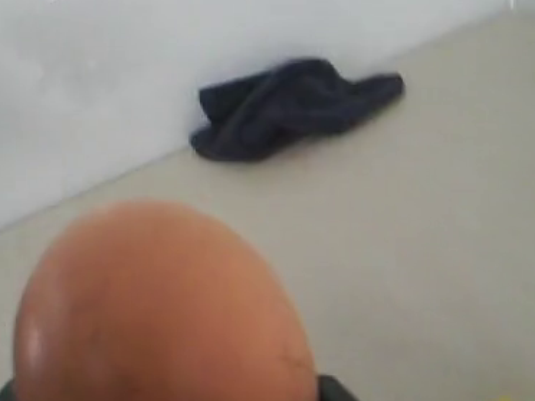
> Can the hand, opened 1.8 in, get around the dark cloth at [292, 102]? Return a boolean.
false
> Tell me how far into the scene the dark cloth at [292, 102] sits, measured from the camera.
The camera sees the dark cloth at [292, 102] at a depth of 67.9 cm.
